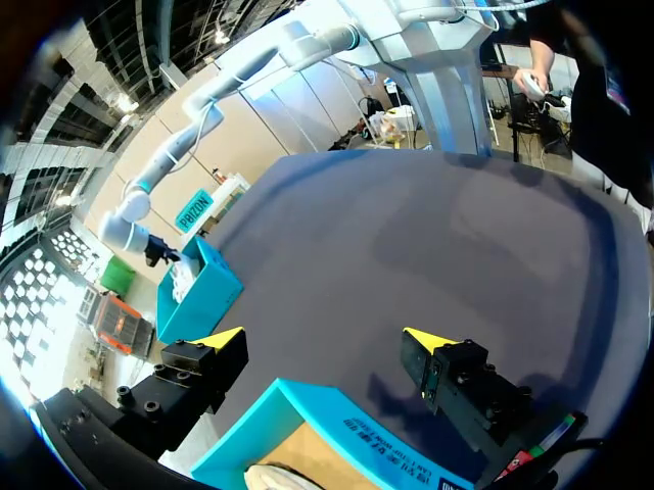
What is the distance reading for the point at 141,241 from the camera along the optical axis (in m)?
0.52

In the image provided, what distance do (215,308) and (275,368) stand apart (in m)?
0.28

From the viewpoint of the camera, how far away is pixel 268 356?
416 mm

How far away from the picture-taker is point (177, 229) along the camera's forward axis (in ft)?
7.12

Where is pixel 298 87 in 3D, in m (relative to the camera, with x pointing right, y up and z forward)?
(-0.316, 1.977, 2.059)

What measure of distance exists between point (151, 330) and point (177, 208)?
2379 millimetres

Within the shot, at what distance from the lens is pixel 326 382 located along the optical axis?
12.77 inches

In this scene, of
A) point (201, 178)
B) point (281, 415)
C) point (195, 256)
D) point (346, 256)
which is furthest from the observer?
point (201, 178)

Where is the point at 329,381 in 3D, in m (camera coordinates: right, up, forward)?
(0.008, -0.226, 0.323)

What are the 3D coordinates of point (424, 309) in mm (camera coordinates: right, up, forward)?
(163, -97, 318)

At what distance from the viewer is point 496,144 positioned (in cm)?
116.7

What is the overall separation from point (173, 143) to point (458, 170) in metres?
0.88

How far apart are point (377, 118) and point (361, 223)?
2358 millimetres

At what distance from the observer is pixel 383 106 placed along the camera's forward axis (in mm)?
2486

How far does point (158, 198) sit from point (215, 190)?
715 millimetres

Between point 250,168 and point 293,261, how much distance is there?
79.66 inches

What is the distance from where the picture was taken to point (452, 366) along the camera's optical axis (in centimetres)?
6.1

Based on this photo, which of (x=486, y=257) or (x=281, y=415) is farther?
(x=486, y=257)

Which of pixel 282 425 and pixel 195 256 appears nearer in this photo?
pixel 282 425

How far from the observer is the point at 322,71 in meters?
2.09

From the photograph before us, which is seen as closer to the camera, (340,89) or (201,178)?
(201,178)

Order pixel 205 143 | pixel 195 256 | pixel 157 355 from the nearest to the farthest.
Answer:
pixel 195 256
pixel 205 143
pixel 157 355

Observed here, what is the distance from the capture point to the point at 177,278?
608mm
